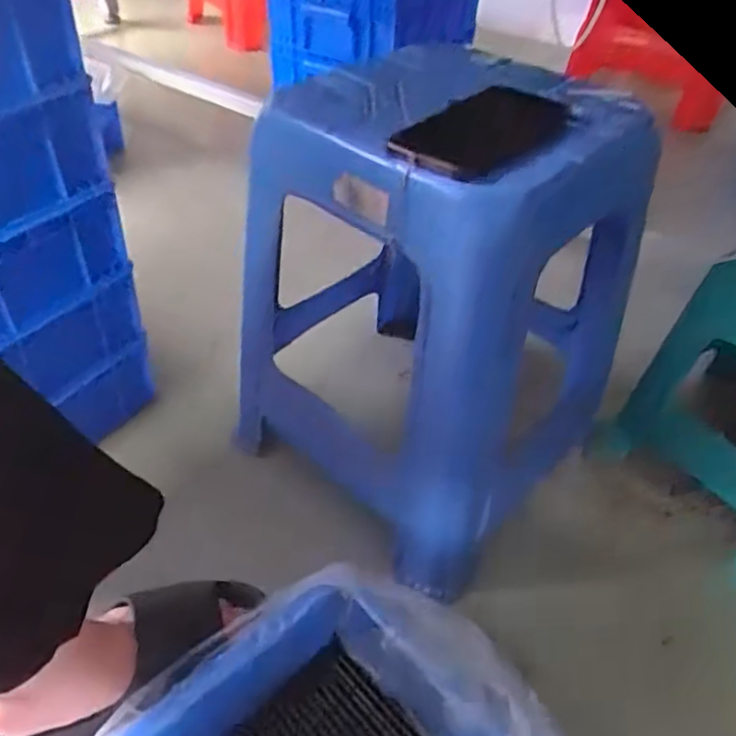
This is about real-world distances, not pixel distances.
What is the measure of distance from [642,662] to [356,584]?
31.1 cm

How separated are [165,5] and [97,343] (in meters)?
1.855

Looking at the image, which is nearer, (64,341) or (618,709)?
(618,709)

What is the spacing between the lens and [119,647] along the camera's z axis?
1.743 ft

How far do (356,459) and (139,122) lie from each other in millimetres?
1076

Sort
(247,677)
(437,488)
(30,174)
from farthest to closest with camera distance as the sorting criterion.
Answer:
(437,488) → (30,174) → (247,677)

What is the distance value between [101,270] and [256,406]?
227mm

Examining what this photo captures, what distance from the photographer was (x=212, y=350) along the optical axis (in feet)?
4.357

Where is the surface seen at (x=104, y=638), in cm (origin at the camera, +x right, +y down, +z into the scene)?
(-21.7, 22.3, 53.3)

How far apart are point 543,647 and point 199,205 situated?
1108 mm

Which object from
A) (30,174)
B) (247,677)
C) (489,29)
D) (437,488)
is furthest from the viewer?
(489,29)

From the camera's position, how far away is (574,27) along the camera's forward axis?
169.2cm

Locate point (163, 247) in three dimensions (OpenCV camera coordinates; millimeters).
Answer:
(-444, -261, 1404)

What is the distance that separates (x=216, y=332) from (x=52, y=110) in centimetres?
77.2

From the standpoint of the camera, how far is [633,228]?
65.6 cm

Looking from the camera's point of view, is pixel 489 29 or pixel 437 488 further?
pixel 489 29

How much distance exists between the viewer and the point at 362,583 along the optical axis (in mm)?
573

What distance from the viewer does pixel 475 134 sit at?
23.25 inches

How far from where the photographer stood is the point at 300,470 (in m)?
0.761

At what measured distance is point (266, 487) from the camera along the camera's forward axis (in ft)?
2.530

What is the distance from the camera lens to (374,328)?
0.919 metres

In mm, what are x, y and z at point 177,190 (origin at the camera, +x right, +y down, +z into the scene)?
(-413, -383, 1401)

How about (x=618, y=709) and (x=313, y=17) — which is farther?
(x=313, y=17)
